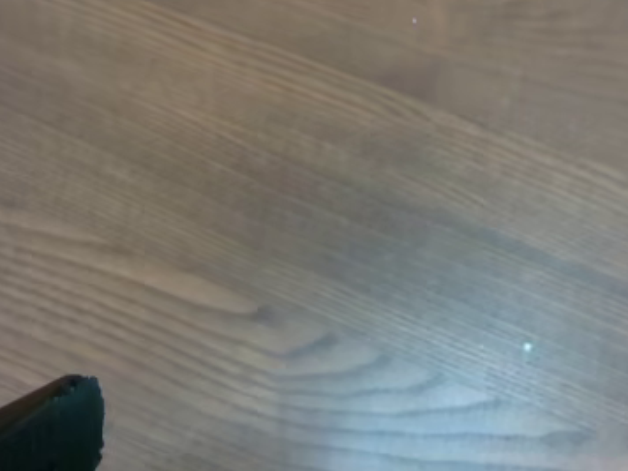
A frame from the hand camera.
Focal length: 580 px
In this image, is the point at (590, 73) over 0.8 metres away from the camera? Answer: no
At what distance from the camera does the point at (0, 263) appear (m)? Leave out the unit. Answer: 0.32
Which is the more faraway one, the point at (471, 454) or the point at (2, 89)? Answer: point at (2, 89)
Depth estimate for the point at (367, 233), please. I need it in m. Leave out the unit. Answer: 0.33
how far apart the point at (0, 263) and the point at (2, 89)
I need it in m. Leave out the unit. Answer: 0.11
